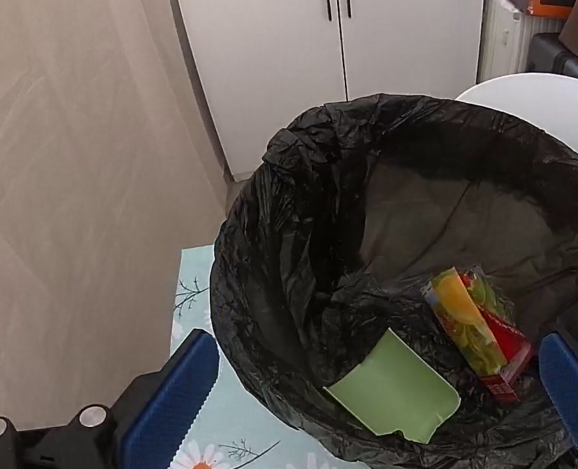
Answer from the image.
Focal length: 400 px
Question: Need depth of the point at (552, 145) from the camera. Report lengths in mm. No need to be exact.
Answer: 221

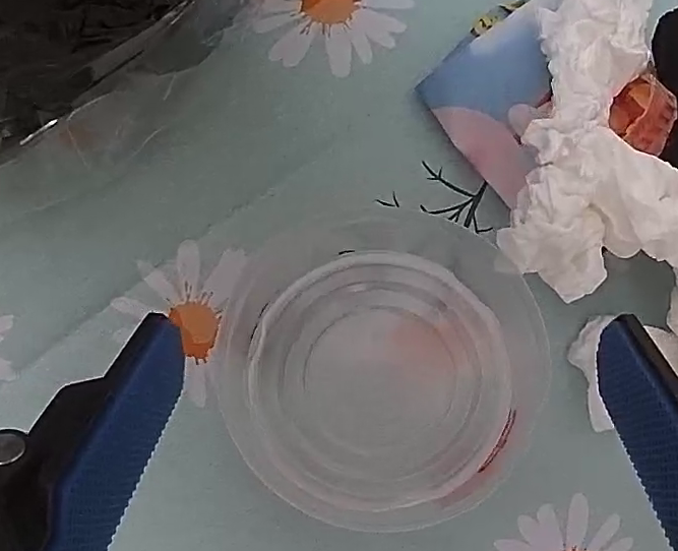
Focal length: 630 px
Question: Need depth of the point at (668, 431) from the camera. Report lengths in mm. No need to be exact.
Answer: 83

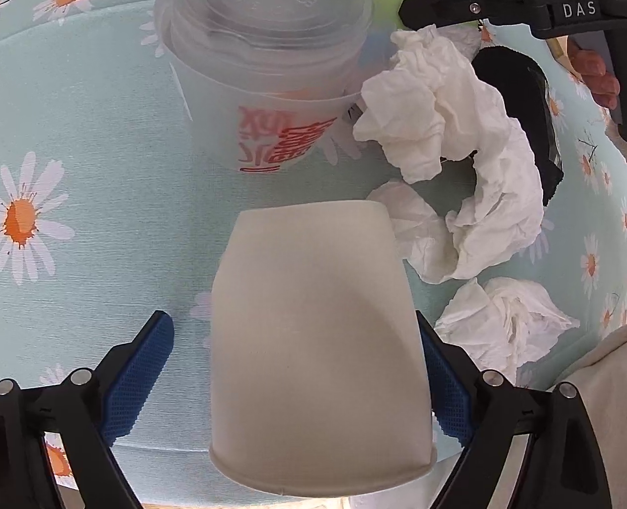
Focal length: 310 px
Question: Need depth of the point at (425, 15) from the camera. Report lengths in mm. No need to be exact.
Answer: 109

